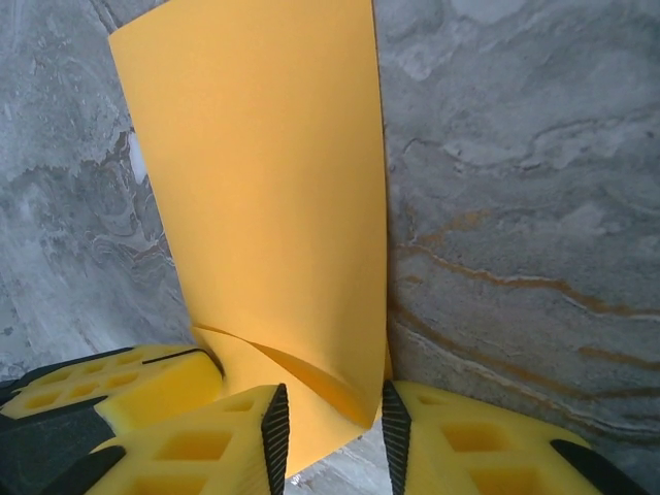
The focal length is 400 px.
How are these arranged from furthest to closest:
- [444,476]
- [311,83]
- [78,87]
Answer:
[78,87] → [311,83] → [444,476]

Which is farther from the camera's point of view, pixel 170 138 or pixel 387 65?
pixel 170 138

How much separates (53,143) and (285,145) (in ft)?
0.60

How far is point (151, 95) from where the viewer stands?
12.2 cm

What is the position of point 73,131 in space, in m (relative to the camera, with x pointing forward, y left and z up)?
(0.182, 0.118, 0.053)

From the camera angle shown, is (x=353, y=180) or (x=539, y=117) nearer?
(x=539, y=117)

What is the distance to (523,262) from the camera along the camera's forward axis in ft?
0.21

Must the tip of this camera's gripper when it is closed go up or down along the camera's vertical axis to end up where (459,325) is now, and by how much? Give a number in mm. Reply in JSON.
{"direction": "up", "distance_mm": 21}

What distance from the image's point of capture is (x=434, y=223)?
0.07m

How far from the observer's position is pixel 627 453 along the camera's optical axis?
0.203 feet

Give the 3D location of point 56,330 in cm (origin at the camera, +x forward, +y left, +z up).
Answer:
(37.1, 25.6, -7.7)

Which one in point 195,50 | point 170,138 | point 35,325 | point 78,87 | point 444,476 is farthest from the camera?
point 35,325

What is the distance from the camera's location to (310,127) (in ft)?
0.27

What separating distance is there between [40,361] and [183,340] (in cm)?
48.1

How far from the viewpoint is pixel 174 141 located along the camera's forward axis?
4.72 inches

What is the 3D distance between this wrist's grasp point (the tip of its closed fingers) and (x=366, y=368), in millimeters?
10

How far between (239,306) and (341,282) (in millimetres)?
45

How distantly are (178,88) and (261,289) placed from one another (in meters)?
0.06

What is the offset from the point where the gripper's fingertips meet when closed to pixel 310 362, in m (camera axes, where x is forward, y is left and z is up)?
(0.013, 0.006, 0.005)

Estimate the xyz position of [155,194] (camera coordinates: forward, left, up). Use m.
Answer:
(0.142, 0.062, 0.019)

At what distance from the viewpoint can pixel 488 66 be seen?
5.9cm

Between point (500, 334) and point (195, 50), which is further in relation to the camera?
point (195, 50)

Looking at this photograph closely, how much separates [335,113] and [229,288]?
68mm

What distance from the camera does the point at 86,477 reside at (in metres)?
0.06

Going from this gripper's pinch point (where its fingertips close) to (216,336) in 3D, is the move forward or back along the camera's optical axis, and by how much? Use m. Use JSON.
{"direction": "forward", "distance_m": 0.047}

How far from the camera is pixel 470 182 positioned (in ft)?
0.22

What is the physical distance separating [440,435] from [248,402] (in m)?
0.04
